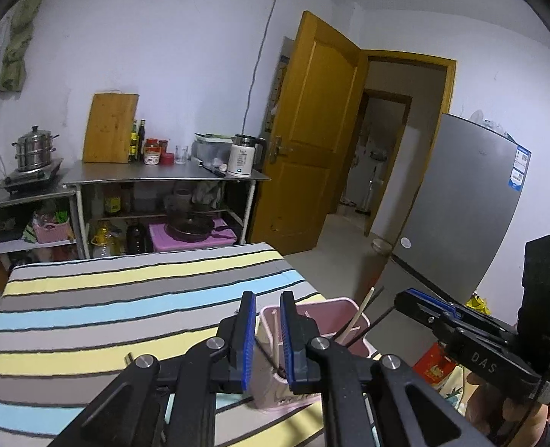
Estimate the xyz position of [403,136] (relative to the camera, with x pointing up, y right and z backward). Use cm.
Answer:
(104.8, 152.4, -232.0)

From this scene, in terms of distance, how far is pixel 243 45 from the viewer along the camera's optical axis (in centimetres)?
124.4

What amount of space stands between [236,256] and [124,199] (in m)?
1.021

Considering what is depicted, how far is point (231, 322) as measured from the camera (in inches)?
3.32

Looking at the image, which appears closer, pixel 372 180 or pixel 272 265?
pixel 272 265

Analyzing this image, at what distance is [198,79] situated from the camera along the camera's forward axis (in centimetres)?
121.5

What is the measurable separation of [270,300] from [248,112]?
1452mm

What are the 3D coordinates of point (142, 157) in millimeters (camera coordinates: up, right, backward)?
(409, -799, -1199)

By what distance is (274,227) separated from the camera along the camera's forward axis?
1679 mm

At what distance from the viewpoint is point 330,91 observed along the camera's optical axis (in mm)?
1428

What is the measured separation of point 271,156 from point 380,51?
1.312m

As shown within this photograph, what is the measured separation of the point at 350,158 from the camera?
313.4cm

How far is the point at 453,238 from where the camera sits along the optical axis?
0.758m

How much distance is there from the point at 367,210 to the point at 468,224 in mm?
2984

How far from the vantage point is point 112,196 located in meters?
1.103

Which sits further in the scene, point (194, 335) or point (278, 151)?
point (278, 151)

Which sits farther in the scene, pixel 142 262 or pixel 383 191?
pixel 383 191

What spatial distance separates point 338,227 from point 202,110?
211.1 cm

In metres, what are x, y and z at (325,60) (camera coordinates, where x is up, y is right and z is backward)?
(1.118, 0.349, -1.277)

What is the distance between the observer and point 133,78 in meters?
0.970

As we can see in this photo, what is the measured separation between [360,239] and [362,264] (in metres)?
0.631

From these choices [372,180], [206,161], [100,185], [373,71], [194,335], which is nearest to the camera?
[194,335]

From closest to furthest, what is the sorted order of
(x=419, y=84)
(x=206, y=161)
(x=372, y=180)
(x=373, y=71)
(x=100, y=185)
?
(x=100, y=185)
(x=206, y=161)
(x=419, y=84)
(x=373, y=71)
(x=372, y=180)
